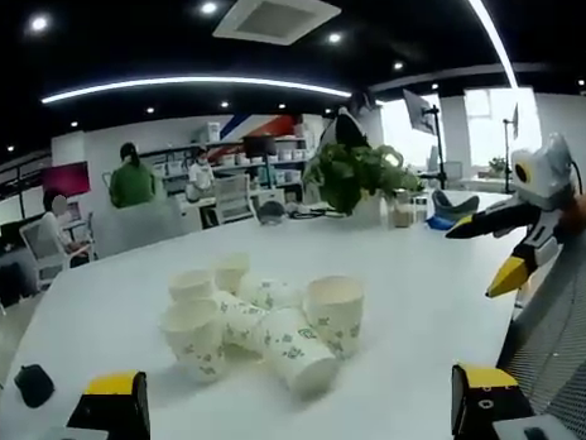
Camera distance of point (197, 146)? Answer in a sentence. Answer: Looking through the camera, point (197, 146) is about 5.35 metres away.
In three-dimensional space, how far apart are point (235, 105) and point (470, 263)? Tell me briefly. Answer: Straight-line distance, point (235, 105) to point (470, 263): 6.20 metres.
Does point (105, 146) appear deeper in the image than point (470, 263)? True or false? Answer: true
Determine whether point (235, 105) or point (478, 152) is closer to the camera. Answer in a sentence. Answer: Between point (235, 105) and point (478, 152), the one that comes first in depth is point (478, 152).
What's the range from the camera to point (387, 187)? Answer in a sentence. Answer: The camera's distance to point (387, 187) comes out to 0.86 metres.
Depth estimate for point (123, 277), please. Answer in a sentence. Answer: From where the picture was taken, point (123, 277) is about 0.66 metres away.
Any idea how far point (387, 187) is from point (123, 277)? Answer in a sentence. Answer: The direct distance between point (387, 187) and point (123, 277) works out to 0.89 metres.
